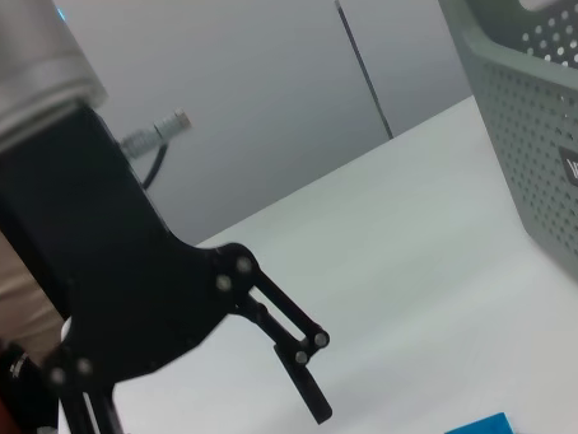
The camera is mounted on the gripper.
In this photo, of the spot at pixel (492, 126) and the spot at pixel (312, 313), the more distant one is the spot at pixel (312, 313).
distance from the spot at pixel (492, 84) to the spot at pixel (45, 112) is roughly 24 cm
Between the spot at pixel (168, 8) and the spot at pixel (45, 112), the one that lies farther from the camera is the spot at pixel (168, 8).
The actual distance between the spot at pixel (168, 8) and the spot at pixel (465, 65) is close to 42 cm.
